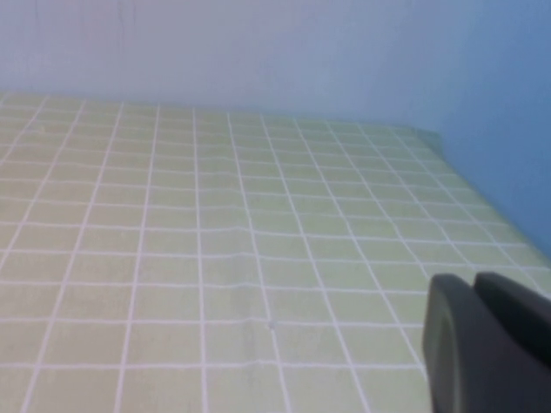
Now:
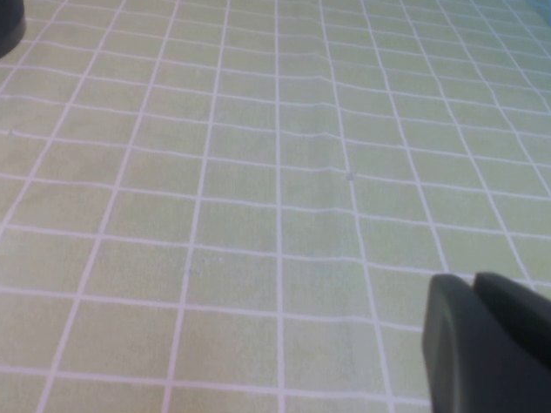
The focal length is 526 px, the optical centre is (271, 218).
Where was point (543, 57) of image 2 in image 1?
[437, 190]
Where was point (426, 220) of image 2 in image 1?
[345, 362]
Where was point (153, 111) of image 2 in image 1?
[77, 279]
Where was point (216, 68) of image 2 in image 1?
[140, 228]
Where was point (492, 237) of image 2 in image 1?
[407, 372]
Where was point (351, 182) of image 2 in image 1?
[273, 330]
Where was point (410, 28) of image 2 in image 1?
[318, 173]
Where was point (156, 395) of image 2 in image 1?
out of view
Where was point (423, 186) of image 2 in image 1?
[340, 327]
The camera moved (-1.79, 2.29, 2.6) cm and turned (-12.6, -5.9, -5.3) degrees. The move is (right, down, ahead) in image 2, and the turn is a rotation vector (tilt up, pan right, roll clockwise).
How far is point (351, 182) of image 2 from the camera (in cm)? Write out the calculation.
In image 1: (273, 330)
Lens distortion: small
Without the rotation = (273, 330) rotated by (12.6, 5.9, 5.3) degrees = (322, 215)
Shift in y = 215 − 182 = 33 px
Pixels from centre = 215 − 218 = -3 px
Depth = (focal length × move down − pixels from centre × move ahead) / shift = (526 × 2.29 − (-3) × 2.6) / 33 = (1204.54 − (-7.8)) / 33 = 1212.34 / 33 = 36.7 cm
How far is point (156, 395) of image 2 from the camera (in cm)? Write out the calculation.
In image 1: out of view, so can't triangulate
Depth by eye ≈ 24.0 cm
